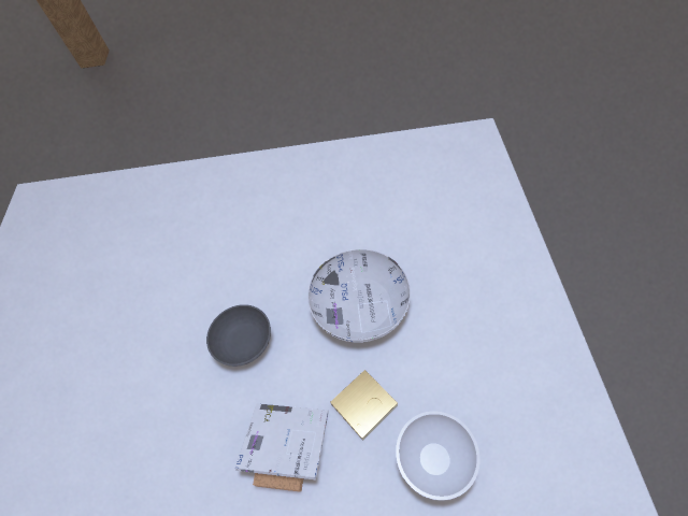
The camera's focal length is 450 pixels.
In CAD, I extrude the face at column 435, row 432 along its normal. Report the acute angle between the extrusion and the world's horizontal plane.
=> ~48 deg
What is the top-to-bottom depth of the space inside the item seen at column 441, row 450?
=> ~4.7 centimeters
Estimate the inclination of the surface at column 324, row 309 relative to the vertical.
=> ~50 deg
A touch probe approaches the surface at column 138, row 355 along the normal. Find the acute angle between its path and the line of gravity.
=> ~0 deg
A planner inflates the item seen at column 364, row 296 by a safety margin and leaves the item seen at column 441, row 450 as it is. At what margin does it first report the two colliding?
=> ~13.3 centimeters
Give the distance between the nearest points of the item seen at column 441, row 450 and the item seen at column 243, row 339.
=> ~25.4 centimeters
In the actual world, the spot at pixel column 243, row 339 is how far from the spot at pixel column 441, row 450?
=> ~37.1 centimeters
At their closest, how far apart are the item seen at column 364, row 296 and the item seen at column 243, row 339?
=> ~7.3 centimeters
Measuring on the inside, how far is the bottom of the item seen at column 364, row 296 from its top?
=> ~4.6 centimeters
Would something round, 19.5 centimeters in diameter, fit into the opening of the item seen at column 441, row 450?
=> no
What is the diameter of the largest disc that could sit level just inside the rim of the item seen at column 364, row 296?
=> ~17.2 centimeters
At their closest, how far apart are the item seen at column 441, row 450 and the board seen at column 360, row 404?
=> ~3.9 centimeters
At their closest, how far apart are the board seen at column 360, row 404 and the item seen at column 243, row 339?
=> ~13.8 centimeters
